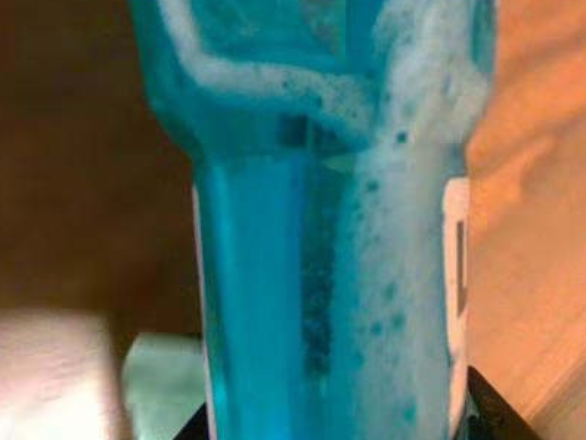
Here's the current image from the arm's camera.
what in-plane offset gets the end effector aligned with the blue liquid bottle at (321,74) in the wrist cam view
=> 0.2 centimetres to the left, 6.5 centimetres up
